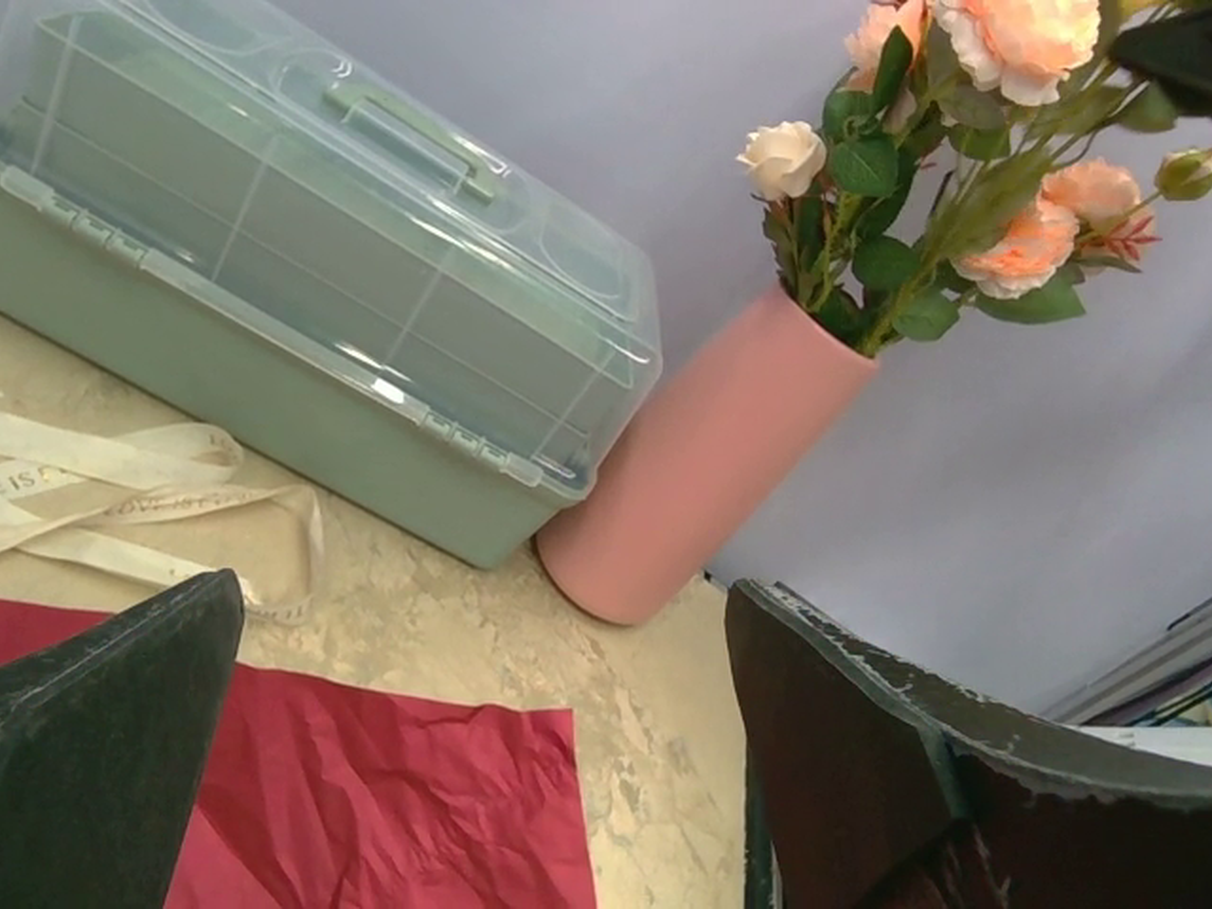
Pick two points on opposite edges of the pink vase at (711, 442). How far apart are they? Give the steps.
Physical span ≈ 26.4 cm
Edge pixels: (570, 599), (817, 326)
Apparent span = √((817 − 570)² + (599 − 326)²) = 368 px
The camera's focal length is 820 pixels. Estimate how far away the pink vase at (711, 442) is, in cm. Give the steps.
Distance from the camera = focal length × physical span ÷ apparent span = 820 × 26.4 ÷ 368 = 58.8 cm
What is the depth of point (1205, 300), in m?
0.623
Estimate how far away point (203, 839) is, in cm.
35.8
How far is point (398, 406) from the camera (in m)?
0.497
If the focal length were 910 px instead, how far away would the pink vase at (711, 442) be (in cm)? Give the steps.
Distance from the camera = focal length × physical span ÷ apparent span = 910 × 26.4 ÷ 368 = 65.3 cm
